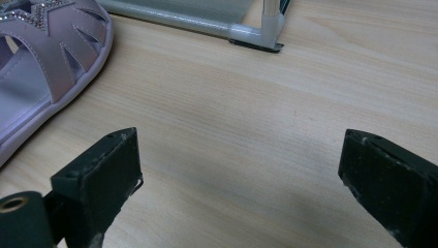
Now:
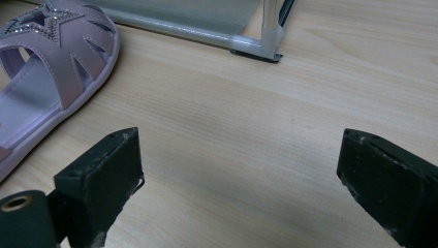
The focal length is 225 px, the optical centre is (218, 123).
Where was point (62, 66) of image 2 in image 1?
[51, 56]
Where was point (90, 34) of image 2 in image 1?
[81, 23]
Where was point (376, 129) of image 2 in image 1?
[382, 120]
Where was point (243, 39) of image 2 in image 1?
[242, 28]
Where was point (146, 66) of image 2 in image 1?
[141, 57]
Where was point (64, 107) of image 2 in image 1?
[55, 101]
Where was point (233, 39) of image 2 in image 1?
[232, 28]
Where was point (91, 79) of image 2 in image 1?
[83, 70]
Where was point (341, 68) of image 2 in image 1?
[344, 58]
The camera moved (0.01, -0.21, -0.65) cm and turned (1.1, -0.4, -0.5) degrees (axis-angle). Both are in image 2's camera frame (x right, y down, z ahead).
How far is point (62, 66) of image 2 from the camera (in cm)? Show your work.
Same point in image 1: (51, 56)
Lens distortion: small
With the camera's turn undone = (51, 56) rotated by (-1.1, 0.4, 0.5) degrees = (55, 60)
Shift in x = 55 - 62 = -7 px, too small to triangulate
Depth by eye ≈ 14.4 cm
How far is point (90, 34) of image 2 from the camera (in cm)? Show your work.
Same point in image 1: (81, 23)
Lens distortion: small
With the camera's turn undone = (81, 23) rotated by (-1.1, 0.4, 0.5) degrees = (85, 27)
Shift in y = 27 - 34 = -7 px, too small to triangulate
Depth by eye ≈ 15.8 cm
